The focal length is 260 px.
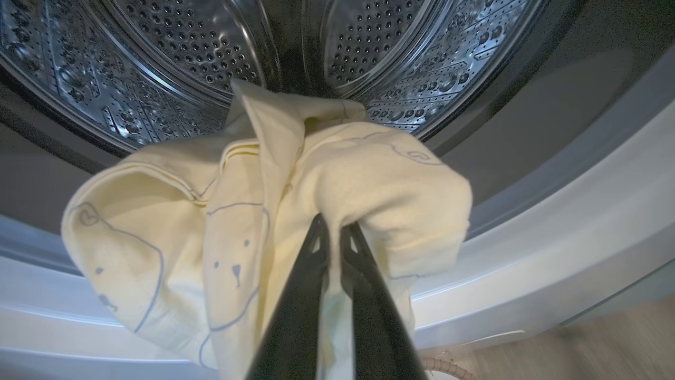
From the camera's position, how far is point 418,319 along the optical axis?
19.5cm

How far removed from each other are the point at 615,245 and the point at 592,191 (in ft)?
0.17

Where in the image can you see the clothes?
(369, 180)

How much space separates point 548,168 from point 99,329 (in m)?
0.27

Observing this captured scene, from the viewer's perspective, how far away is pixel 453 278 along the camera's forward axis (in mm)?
175

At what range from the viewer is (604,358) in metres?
0.37

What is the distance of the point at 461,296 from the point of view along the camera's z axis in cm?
18.1

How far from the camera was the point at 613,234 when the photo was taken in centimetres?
13.7

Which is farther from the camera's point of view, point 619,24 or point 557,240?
point 557,240

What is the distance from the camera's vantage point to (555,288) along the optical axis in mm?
160

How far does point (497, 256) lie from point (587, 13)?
0.430 feet

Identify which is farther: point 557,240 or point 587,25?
point 557,240

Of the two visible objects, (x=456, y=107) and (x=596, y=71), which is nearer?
(x=596, y=71)

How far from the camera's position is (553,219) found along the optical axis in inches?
5.26

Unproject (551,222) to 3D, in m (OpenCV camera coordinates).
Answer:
(0.114, 0.021, 0.135)

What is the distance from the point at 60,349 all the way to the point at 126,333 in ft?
0.12

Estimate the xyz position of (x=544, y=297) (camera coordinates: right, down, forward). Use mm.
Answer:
(136, 75, 165)

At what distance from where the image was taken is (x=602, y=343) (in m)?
0.38
